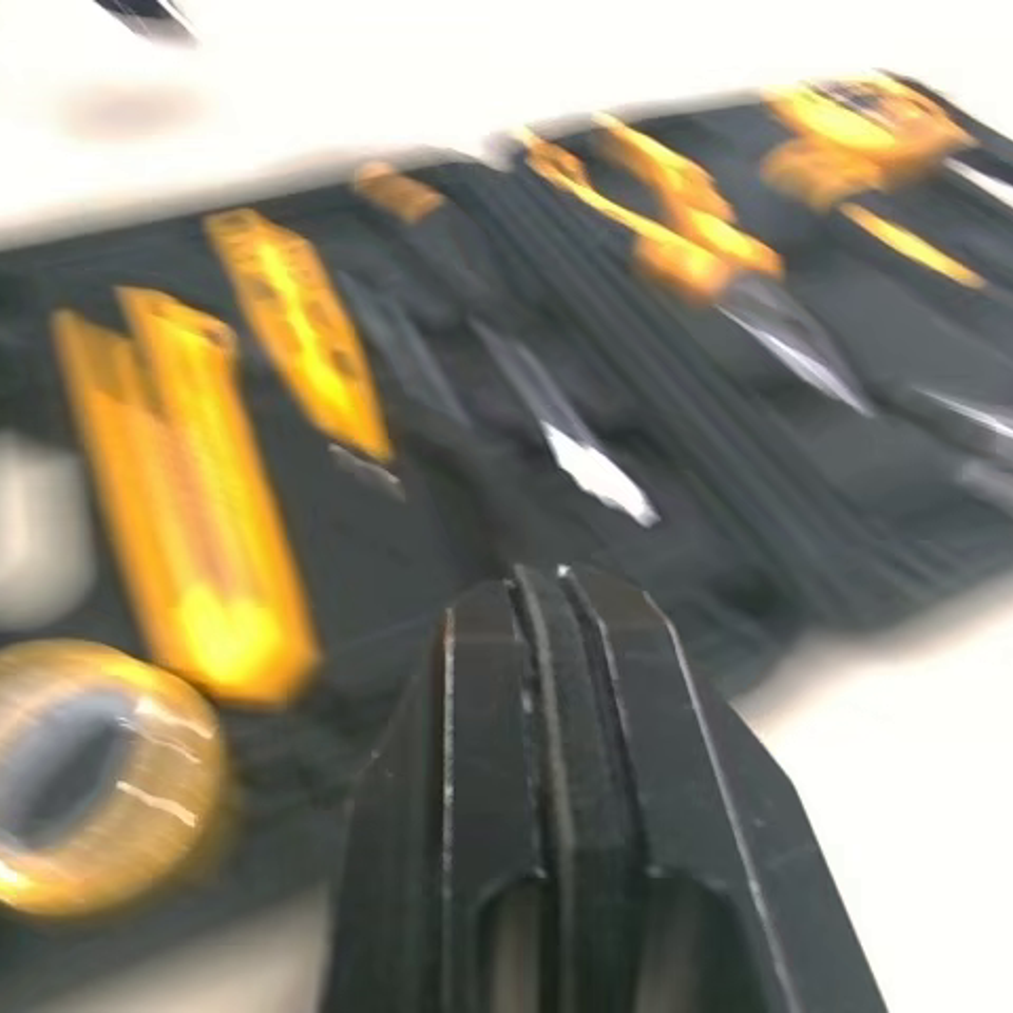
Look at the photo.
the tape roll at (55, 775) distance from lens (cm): 15.0
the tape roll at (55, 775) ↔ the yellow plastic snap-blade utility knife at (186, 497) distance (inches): 2.7
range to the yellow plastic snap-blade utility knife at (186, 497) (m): 0.193
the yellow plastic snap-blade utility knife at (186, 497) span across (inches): 1.5
